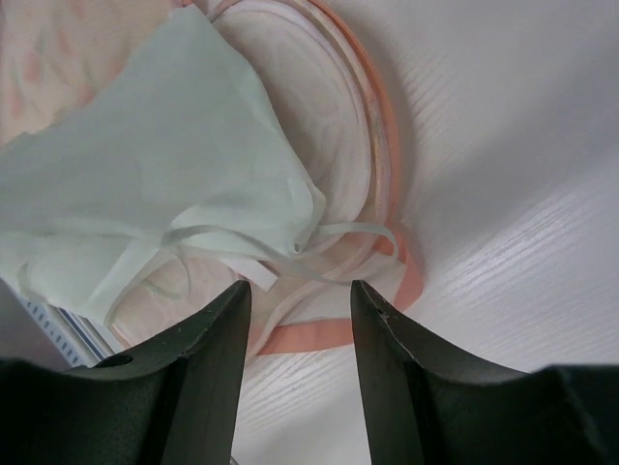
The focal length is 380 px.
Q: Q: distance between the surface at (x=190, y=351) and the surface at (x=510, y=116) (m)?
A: around 0.184 m
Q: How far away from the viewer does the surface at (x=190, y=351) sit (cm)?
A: around 8.0 cm
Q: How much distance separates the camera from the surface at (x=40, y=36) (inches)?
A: around 12.1 in
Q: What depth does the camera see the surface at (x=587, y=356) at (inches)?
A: around 8.1 in
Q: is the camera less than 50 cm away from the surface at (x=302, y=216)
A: yes
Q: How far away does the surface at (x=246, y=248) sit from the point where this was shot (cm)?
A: around 24.4 cm
